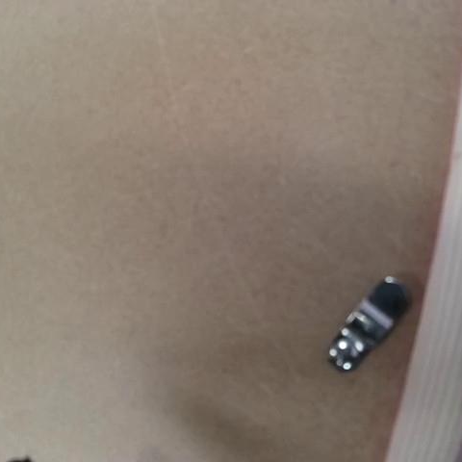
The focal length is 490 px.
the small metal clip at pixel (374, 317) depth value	3.9 inches.
